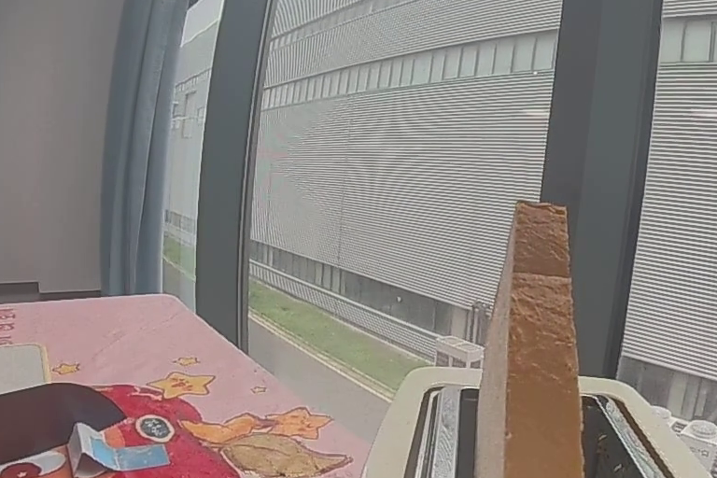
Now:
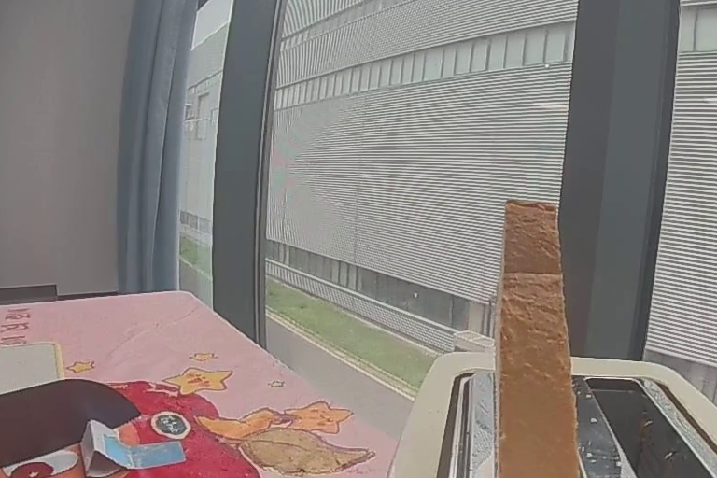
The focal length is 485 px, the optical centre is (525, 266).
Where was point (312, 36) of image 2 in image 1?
[301, 37]
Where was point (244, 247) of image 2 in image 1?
[228, 248]
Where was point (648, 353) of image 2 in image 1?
[625, 362]
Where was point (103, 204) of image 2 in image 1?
[90, 202]
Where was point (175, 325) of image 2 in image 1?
[159, 328]
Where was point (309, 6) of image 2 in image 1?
[300, 7]
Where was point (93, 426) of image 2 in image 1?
[80, 428]
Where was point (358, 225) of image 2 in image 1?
[345, 228]
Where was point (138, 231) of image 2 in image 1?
[122, 229]
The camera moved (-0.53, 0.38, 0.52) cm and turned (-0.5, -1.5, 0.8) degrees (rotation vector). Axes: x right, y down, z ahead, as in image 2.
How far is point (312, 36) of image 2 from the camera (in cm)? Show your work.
Same point in image 1: (301, 37)
Lens distortion: too large to triangulate
Depth by eye ~ 125.9 cm
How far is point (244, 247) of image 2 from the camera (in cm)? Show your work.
Same point in image 1: (228, 248)
Lens distortion: too large to triangulate
Depth by eye ~ 151.9 cm
